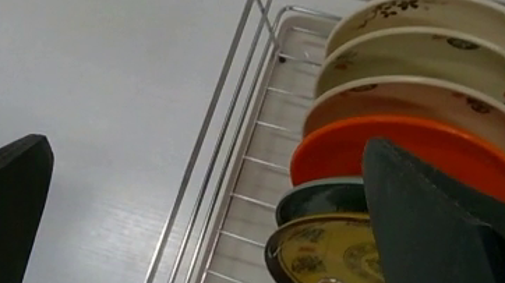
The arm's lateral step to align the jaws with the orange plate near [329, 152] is 0.070 m right.
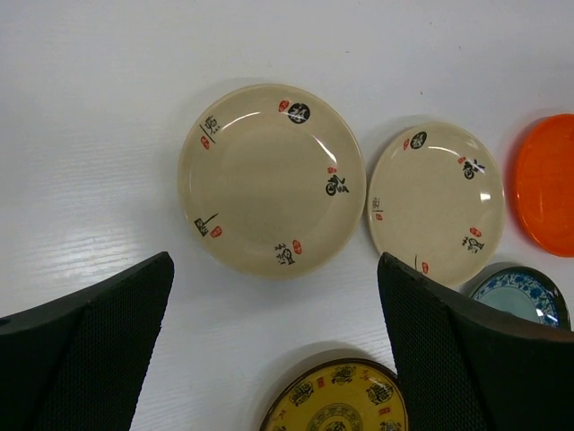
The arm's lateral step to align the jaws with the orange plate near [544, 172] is 0.277 m right.
